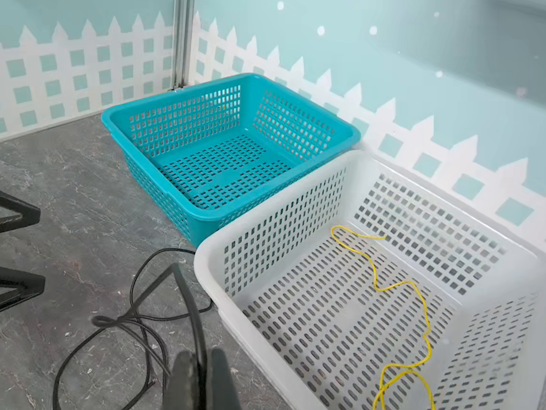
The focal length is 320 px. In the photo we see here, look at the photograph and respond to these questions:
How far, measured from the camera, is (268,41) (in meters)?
0.654

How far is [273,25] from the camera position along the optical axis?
2.081 feet

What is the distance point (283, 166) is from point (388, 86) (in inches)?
8.11

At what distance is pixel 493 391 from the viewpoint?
32.8 centimetres

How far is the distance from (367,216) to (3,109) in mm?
686

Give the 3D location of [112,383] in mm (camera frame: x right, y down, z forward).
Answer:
(-160, 167, 299)

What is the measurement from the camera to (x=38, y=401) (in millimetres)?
267

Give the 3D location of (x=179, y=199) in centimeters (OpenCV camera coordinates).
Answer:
(-10.8, -0.6, 35.0)

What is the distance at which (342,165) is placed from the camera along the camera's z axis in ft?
1.605

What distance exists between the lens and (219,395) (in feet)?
0.223

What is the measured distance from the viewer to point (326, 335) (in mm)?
404

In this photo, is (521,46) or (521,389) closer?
(521,389)

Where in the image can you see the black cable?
(191,304)

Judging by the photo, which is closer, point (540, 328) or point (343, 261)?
point (540, 328)

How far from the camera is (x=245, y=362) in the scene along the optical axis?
357 millimetres

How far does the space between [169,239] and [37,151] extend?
0.973 feet

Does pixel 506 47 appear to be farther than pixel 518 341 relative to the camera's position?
Yes

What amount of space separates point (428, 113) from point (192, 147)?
386mm
